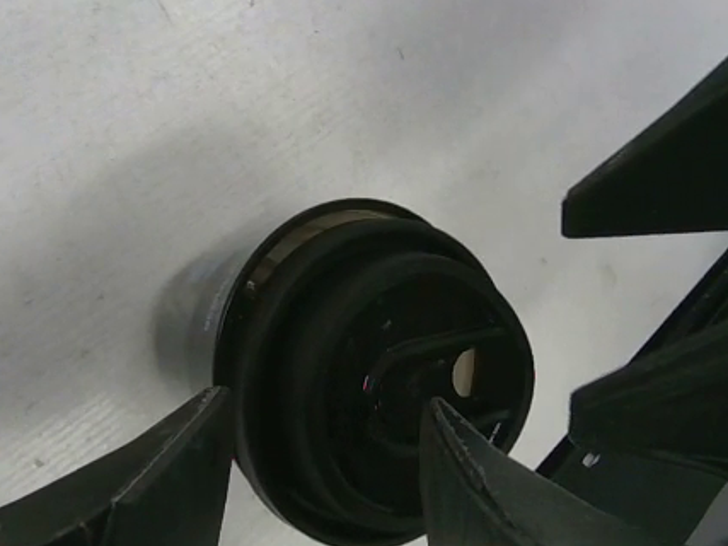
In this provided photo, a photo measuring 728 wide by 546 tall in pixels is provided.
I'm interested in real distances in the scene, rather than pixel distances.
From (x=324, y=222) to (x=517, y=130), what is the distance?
0.20 m

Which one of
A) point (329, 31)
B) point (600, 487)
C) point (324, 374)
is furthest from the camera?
point (600, 487)

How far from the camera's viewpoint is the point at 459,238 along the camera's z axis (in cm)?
32.6

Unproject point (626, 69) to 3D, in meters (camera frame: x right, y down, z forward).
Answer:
(0.150, -0.115, 0.396)

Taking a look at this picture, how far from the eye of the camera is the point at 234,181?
260 millimetres

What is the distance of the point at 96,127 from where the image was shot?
0.759ft

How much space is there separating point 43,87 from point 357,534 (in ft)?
0.57

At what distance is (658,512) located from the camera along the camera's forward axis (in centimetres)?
42.8

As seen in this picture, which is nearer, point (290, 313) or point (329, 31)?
point (290, 313)

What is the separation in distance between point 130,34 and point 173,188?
0.05 m

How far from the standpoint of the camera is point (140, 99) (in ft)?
0.79

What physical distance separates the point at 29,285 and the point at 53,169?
3.9cm

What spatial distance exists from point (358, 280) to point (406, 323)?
18 millimetres

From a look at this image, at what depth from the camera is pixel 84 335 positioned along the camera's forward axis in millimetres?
228

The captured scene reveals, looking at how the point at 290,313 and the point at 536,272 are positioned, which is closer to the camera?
the point at 290,313

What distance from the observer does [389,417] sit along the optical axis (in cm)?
16.5

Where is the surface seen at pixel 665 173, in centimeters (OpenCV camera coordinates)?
(8.6, -2.8, 19.5)

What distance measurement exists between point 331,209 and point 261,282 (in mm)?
33

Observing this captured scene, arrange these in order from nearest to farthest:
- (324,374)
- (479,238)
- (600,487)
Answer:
1. (324,374)
2. (479,238)
3. (600,487)

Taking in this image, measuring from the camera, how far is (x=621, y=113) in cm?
39.4

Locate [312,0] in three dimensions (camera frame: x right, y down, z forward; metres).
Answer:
(-0.021, -0.109, 0.280)

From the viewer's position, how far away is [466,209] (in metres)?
0.33

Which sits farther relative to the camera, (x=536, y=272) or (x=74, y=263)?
(x=536, y=272)
